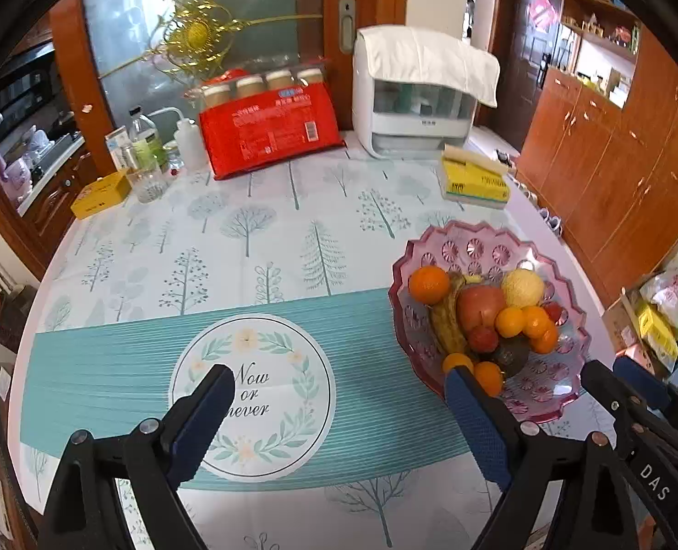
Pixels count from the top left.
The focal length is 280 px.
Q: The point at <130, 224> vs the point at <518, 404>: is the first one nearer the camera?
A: No.
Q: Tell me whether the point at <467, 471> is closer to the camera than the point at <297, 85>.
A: Yes.
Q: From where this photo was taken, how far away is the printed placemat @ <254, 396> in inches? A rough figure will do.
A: I'd say 11 inches.
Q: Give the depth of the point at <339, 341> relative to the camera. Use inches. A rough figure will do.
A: The depth is 13 inches.
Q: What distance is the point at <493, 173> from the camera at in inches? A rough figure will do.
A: That's 19 inches.
